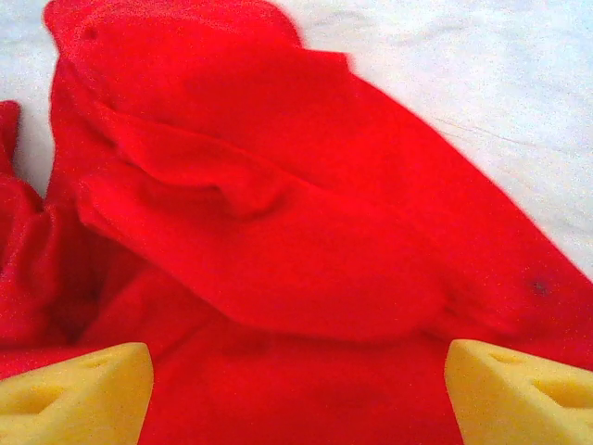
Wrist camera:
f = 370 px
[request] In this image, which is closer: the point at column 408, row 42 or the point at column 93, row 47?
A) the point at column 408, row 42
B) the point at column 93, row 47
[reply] B
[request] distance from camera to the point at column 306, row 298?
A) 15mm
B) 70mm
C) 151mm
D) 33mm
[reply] C
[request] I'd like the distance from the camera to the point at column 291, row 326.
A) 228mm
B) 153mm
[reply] B
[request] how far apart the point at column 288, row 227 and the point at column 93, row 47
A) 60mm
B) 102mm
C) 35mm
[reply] B
